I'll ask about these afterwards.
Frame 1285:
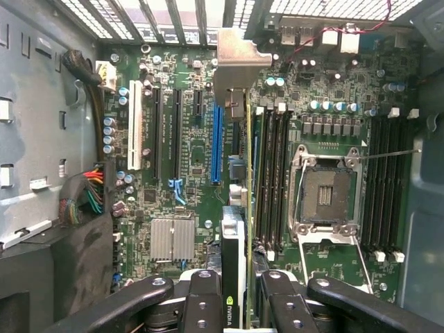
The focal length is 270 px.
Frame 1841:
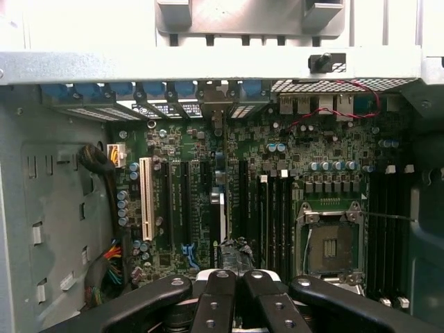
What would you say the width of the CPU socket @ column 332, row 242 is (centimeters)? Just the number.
7.6

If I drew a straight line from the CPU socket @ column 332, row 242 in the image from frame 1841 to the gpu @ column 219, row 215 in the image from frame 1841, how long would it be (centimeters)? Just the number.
15.2

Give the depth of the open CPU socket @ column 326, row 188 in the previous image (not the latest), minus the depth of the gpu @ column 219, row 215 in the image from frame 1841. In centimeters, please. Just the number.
6.2

